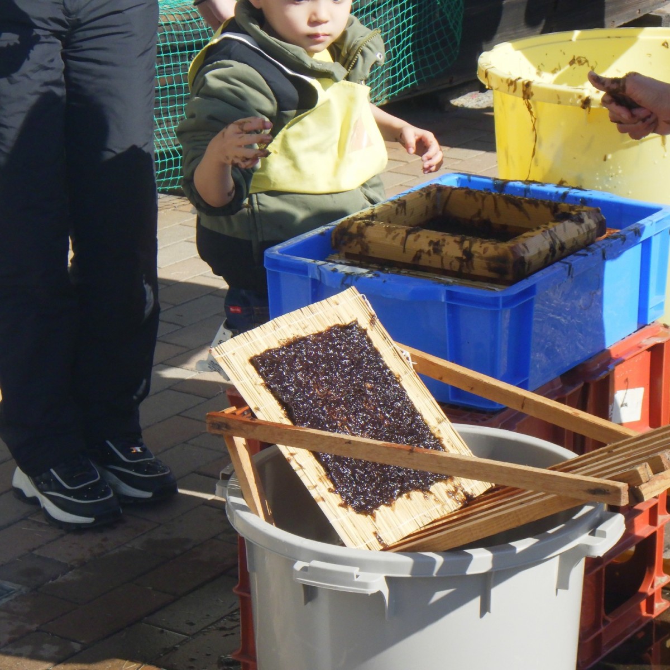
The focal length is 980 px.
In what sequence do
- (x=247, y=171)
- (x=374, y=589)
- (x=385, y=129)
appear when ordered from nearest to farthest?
(x=374, y=589)
(x=247, y=171)
(x=385, y=129)

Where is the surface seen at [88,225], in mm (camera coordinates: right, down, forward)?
(-735, -325, 2922)

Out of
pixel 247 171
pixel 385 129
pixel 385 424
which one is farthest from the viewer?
pixel 385 129

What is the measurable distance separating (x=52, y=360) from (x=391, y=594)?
159 centimetres

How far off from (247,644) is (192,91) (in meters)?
1.42

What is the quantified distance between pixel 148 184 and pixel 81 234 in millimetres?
252

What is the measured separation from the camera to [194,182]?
2.49m

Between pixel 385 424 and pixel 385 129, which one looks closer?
pixel 385 424

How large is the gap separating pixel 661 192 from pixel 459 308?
1106 mm

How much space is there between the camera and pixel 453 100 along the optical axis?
7.70 meters

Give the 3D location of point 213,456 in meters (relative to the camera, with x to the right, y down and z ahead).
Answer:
(-0.42, 0.42, 3.34)

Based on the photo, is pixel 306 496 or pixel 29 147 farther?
pixel 29 147

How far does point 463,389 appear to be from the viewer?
2146 millimetres

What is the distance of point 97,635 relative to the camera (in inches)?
98.1

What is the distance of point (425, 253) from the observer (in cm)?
230

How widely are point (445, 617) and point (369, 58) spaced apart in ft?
5.61

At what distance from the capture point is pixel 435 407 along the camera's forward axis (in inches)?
80.0

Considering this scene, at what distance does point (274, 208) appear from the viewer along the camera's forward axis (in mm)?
2623

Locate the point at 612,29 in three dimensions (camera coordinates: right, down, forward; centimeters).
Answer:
(100, -110, 353)

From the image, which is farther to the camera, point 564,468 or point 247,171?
point 247,171

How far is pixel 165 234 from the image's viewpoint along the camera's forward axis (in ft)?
17.9

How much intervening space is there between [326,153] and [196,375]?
1.53 meters

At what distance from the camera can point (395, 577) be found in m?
1.61
